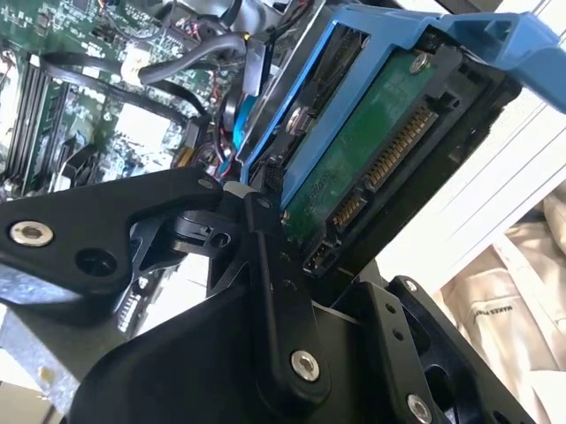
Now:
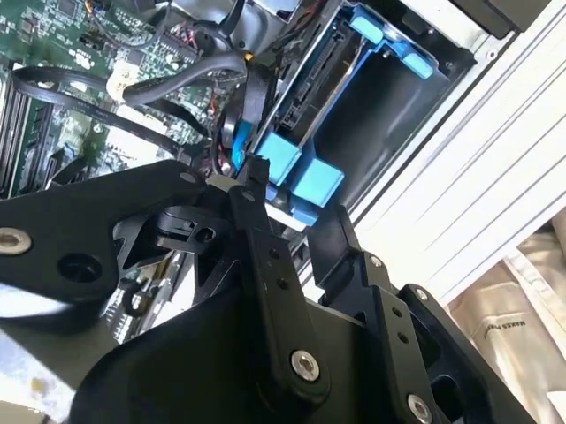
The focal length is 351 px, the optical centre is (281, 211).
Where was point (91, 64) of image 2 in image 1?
[102, 55]
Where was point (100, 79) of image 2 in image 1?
[116, 64]
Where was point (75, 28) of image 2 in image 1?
[88, 22]
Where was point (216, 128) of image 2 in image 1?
[218, 113]
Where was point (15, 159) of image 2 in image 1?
[31, 146]
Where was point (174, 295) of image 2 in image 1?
[180, 266]
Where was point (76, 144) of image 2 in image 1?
[87, 132]
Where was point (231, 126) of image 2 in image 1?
[232, 109]
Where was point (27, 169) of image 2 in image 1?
[42, 155]
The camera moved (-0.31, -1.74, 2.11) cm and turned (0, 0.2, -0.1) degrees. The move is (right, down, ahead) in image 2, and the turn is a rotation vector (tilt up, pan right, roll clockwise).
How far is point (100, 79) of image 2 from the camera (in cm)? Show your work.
Same point in image 1: (116, 64)
Lens distortion: small
With the camera's turn undone = (116, 64) rotated by (0, -0.2, 0.1) degrees = (115, 63)
Shift in y = 63 - 79 = -16 px
Pixels from centre = 63 - 211 = -148 px
Depth = (focal length * move down - pixels from centre * move ahead) / shift = (351 * (-1.74) - (-148) * 2.11) / (-16) = (-610.74 - (-312.28)) / (-16) = -298.46 / (-16) = 18.7 cm
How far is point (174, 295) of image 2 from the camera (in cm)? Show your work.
Same point in image 1: (180, 266)
Lens distortion: small
With the camera's turn undone = (180, 266) rotated by (0, -0.2, 0.1) degrees = (179, 266)
Shift in y = 266 - 295 = -29 px
Pixels from centre = 266 - 211 = 55 px
Depth = (focal length * move down - pixels from centre * move ahead) / shift = (351 * (-1.74) - 55 * 2.11) / (-29) = (-610.74 - 116.05) / (-29) = -726.79 / (-29) = 25.1 cm
